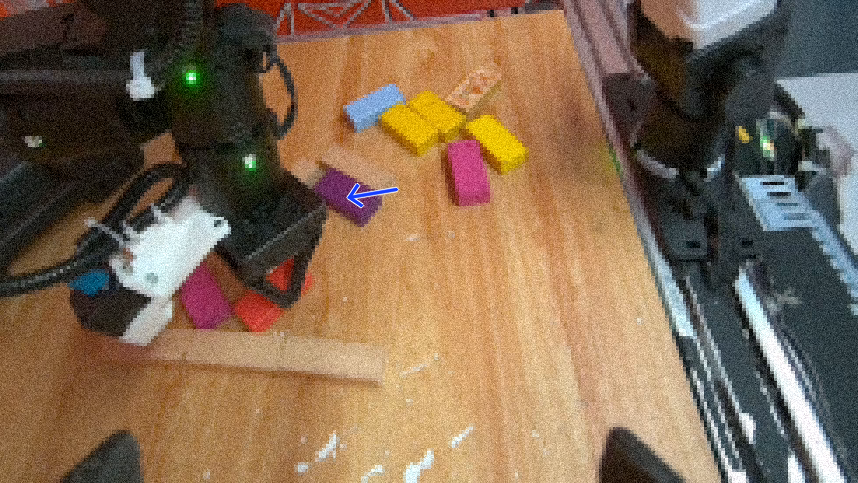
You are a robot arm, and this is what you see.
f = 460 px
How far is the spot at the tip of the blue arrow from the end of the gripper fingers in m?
0.329
